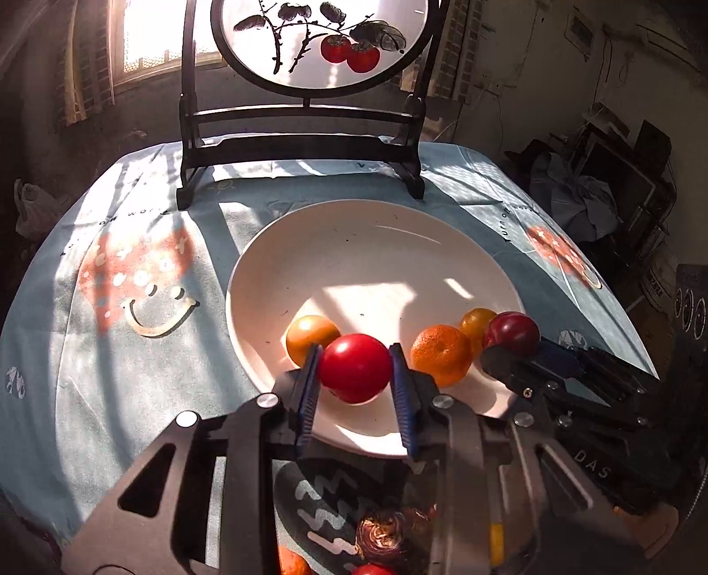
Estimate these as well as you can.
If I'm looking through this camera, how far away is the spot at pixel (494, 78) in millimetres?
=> 820 mm.
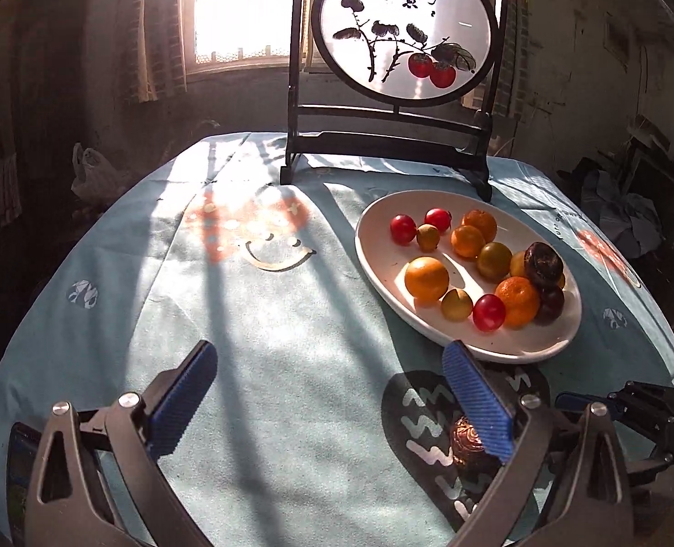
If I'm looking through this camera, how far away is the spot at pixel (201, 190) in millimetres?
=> 350 mm.
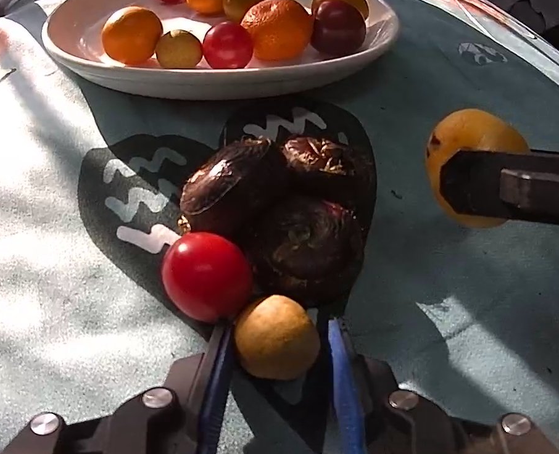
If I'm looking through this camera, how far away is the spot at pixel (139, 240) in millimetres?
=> 146 mm.
